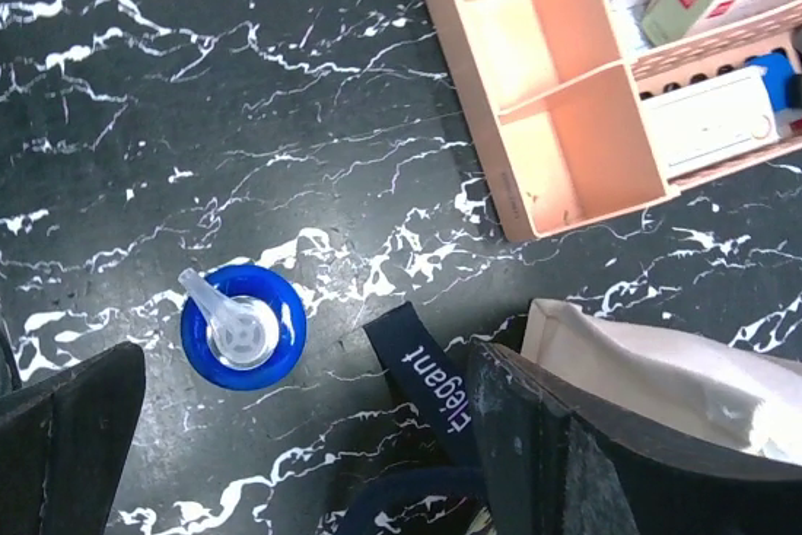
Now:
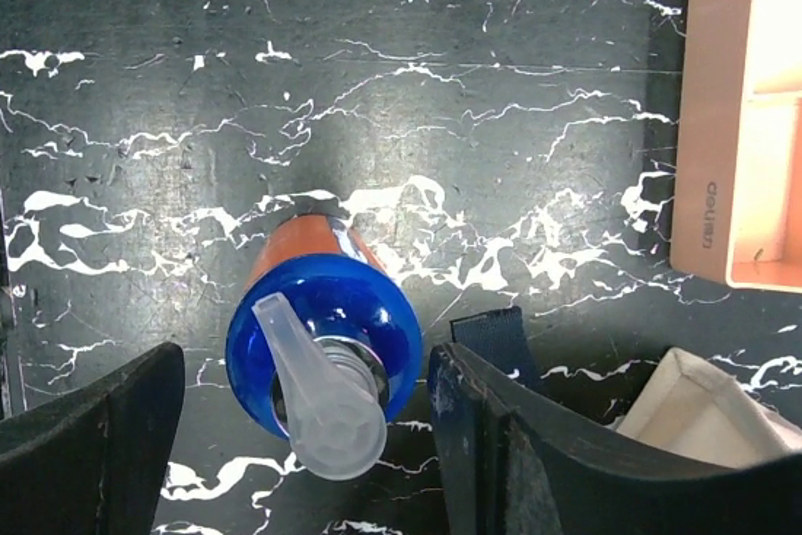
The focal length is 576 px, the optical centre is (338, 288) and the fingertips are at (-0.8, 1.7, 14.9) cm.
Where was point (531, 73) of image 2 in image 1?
[361, 139]
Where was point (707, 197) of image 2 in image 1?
[505, 184]
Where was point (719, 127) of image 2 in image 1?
[494, 137]
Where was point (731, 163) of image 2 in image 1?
[506, 157]
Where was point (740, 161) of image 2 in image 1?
[509, 154]
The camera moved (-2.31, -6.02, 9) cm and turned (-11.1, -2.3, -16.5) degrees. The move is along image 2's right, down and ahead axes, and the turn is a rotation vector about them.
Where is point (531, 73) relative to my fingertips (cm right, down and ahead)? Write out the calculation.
In image 1: (361, 139)
Lens distortion: small
Corrected for the turn = (361, 139) rotated by (11.1, 2.3, 16.5) degrees = (448, 30)
Disparity in x = 448 - 531 = -83 px
Pixels from centre = 448 - 338 = 110 px
Depth = (focal length × move right - pixels from centre × move ahead) / disparity = (576 × (-2.31) - 110 × 9) / (-83) = (-1330.56 - 990) / (-83) = -2320.56 / (-83) = 28.0 cm
Right of the camera = (x - centre x) × depth / focal length = (531 - 338) × 28.0 / 576 = 9.4 cm
Down from the camera = (y - centre y) × depth / focal length = (73 - 288) × 28.0 / 576 = -10.5 cm
From the fingertips = (right, down, depth) - fingertips = (9.4, -10.5, 28.0) - (-0.8, 1.7, 14.9) = (10.2, -12.2, 13.1) cm
Between the fingers? no
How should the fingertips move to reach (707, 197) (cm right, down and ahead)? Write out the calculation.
In image 1: (505, 184)
Lens distortion: small
Corrected for the turn = (505, 184) rotated by (11.1, 2.3, 16.5) degrees = (580, 122)
Disparity in x = 580 - 707 = -127 px
Pixels from centre = 580 - 338 = 242 px
Depth = (focal length × move right - pixels from centre × move ahead) / disparity = (576 × (-2.31) - 242 × 9) / (-127) = (-1330.56 - 2178) / (-127) = -3508.56 / (-127) = 27.6 cm
Right of the camera ≈ 18.0 cm
Down from the camera ≈ -4.4 cm
From the fingertips = (right, down, depth) - fingertips = (18.0, -4.4, 27.6) - (-0.8, 1.7, 14.9) = (18.8, -6.1, 12.7) cm
Between the fingers? no
